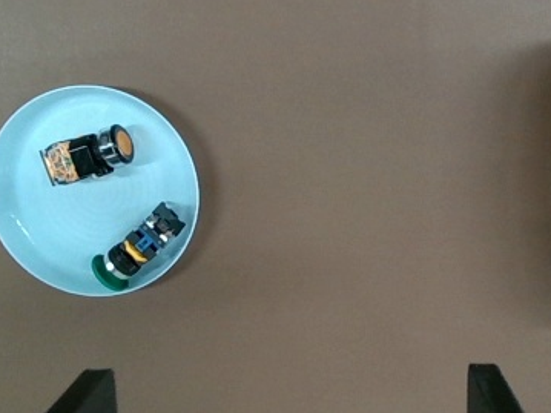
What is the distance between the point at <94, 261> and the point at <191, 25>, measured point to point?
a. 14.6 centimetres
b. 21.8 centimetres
b
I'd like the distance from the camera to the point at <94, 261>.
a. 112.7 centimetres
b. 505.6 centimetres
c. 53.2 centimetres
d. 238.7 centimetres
c
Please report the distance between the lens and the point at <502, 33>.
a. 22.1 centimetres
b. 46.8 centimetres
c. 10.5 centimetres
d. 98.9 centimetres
b
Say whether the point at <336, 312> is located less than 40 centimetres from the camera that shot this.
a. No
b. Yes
a
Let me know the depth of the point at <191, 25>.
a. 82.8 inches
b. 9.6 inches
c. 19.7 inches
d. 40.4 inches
c
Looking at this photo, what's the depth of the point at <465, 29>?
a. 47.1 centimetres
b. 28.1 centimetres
a
